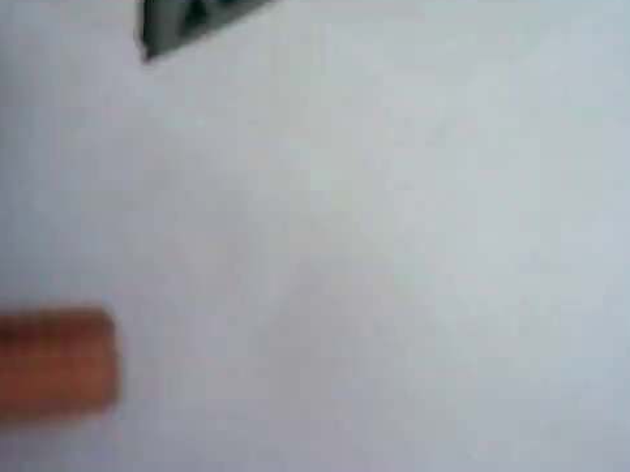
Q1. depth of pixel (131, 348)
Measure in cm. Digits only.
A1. 17.4

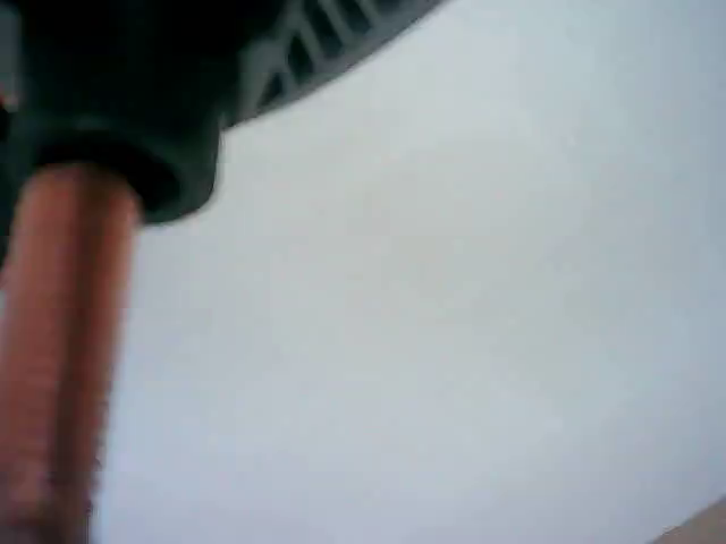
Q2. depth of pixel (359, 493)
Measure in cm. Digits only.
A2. 19.5

